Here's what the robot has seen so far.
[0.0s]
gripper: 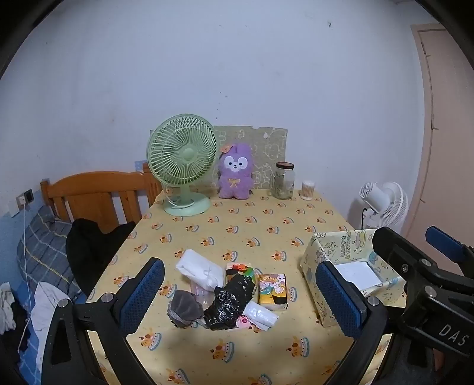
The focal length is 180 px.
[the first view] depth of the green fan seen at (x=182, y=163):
47 centimeters
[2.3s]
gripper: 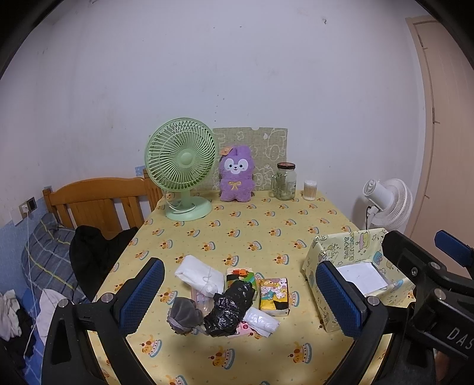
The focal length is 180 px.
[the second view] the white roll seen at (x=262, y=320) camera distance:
24 centimeters
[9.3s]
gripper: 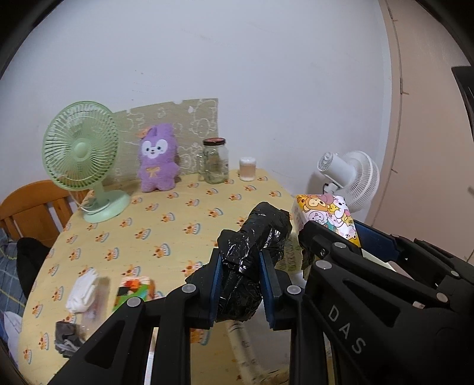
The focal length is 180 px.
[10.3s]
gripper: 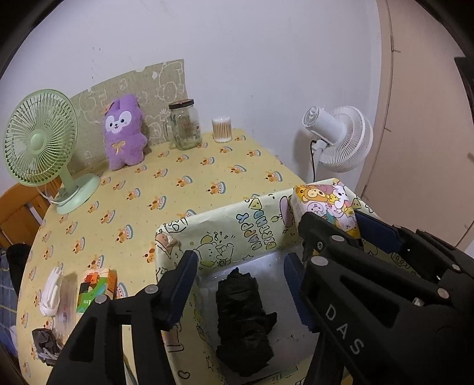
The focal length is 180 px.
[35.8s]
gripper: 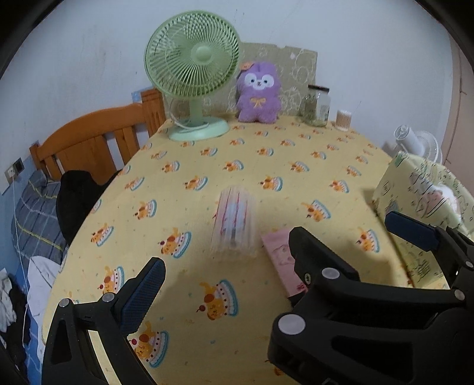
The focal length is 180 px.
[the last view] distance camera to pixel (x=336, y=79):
49 centimeters
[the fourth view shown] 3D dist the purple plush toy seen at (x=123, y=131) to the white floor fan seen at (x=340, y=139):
71 centimeters
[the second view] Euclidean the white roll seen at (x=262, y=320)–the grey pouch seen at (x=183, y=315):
12 centimeters
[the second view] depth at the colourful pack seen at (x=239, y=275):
33 centimeters
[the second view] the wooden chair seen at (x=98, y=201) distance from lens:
74 centimeters
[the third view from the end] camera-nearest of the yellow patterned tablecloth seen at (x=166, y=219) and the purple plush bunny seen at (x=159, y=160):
the yellow patterned tablecloth
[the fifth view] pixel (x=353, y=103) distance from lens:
55 centimeters
